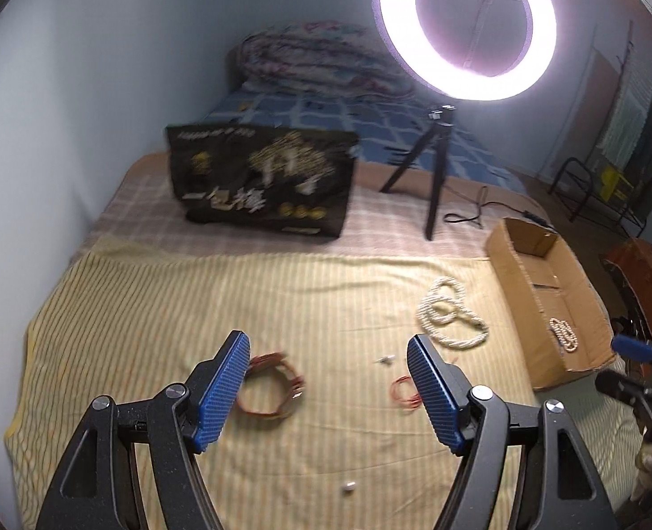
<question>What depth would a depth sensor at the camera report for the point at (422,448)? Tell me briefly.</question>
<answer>Maybe 0.204 m.</answer>
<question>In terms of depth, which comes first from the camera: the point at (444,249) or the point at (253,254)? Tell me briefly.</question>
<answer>The point at (253,254).</answer>
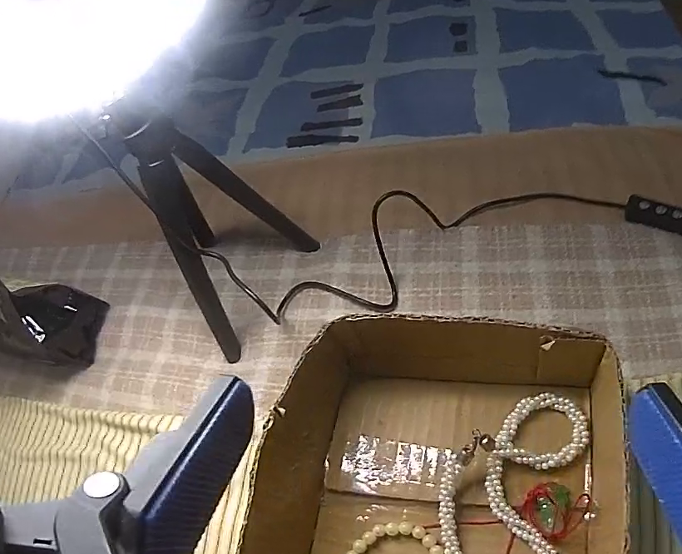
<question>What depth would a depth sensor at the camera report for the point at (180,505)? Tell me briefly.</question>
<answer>Maybe 0.083 m.</answer>
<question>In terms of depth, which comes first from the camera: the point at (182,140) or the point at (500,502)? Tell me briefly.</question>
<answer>The point at (500,502).</answer>
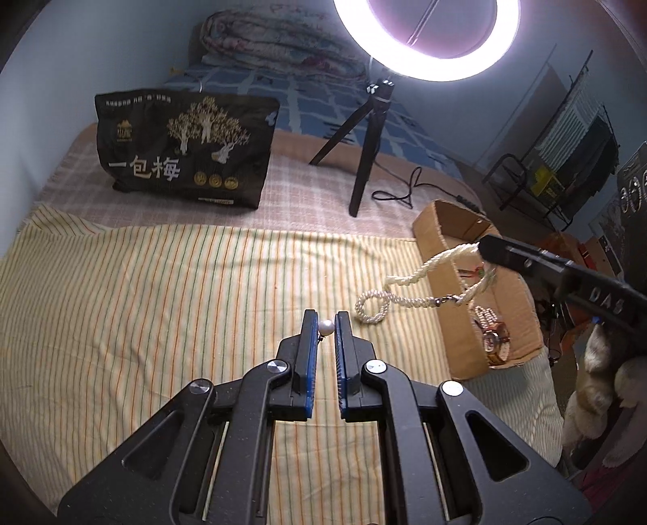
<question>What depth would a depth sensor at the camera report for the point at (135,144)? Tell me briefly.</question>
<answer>Maybe 0.213 m.</answer>
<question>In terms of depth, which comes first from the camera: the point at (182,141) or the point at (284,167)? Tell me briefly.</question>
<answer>The point at (182,141).</answer>
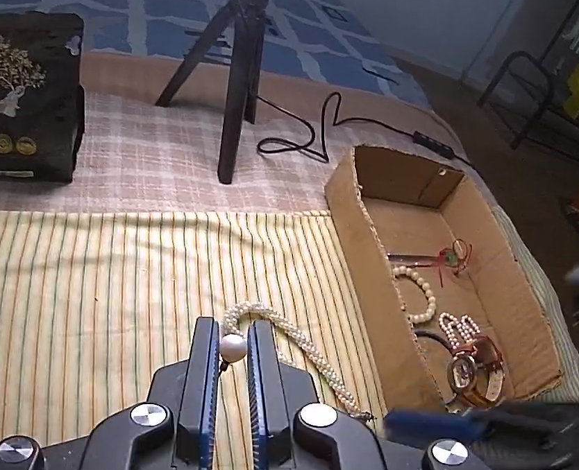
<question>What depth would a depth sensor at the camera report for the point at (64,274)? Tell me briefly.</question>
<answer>Maybe 0.270 m.</answer>
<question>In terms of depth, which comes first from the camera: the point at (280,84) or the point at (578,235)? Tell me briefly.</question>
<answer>The point at (280,84).</answer>
